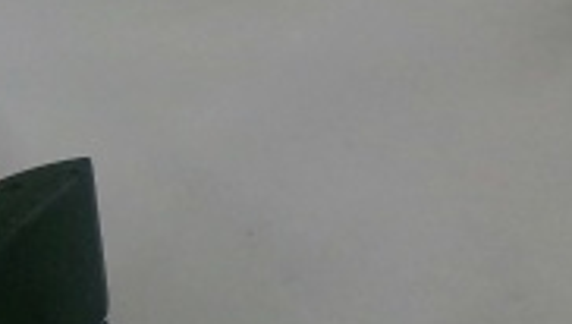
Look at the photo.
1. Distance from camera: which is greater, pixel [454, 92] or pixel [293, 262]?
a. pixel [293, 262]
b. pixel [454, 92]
b.
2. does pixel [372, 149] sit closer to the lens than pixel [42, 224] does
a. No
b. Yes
a.
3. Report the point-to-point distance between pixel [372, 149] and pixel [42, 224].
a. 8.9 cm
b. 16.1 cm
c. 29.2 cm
b.
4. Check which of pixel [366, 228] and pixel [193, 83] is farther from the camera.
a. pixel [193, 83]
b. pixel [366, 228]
a.
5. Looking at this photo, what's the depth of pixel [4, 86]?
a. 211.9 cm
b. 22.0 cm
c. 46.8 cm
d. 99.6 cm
b.
